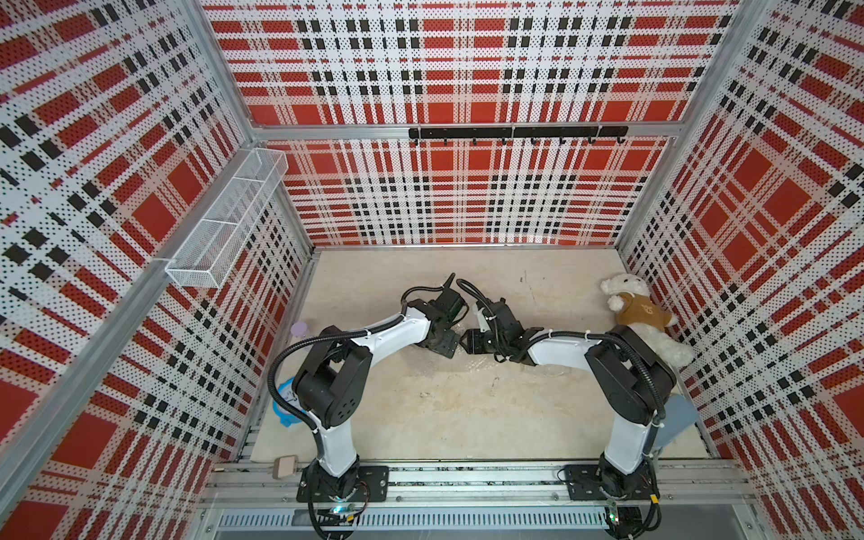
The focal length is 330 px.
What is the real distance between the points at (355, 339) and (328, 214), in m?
0.775
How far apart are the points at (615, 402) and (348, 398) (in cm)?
40.9
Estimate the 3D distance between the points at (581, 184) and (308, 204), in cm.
91.7
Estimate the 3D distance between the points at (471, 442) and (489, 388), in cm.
14.5
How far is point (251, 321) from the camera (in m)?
0.933
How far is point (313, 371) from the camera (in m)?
0.503
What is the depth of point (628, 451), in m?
0.592
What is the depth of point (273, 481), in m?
0.760
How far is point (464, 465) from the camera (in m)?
0.778
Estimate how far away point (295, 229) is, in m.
1.155
